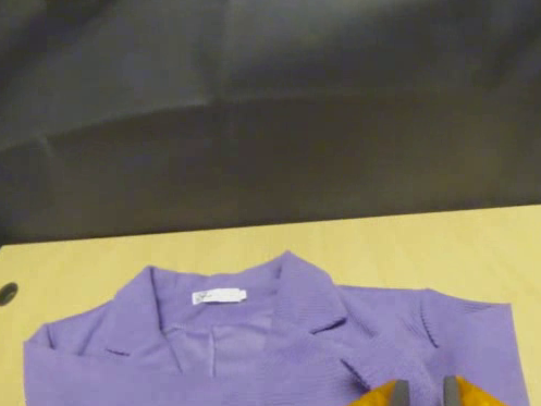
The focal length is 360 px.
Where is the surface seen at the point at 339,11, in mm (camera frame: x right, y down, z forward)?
(56, -273, 378)

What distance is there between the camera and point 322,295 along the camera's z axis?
1.034 ft

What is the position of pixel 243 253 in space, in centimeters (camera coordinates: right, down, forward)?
(-3.8, 7.1, 45.4)

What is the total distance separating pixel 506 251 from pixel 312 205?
0.279m

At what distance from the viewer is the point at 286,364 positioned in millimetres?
252

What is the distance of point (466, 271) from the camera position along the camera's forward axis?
33.2cm

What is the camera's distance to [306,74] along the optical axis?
1.382 feet

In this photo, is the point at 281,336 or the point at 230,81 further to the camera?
the point at 230,81

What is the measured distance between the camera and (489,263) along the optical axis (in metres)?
0.334

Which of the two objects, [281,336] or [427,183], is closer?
[281,336]

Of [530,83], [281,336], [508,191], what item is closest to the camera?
[281,336]

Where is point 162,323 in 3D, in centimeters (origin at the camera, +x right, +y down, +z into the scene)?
(-12.0, 12.7, 32.4)

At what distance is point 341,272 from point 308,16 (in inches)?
14.07

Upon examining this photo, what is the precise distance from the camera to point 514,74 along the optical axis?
368 millimetres

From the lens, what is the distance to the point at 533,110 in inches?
15.18

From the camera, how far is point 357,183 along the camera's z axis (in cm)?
48.0

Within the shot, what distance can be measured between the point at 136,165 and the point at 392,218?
0.401 m

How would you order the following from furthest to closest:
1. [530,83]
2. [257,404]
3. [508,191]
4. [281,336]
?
[508,191], [530,83], [281,336], [257,404]

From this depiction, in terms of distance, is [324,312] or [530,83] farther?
[530,83]

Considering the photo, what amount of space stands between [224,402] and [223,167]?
1.130ft

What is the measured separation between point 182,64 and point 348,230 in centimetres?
35.3

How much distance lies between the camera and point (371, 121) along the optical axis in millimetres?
436

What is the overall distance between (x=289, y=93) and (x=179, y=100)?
155 millimetres
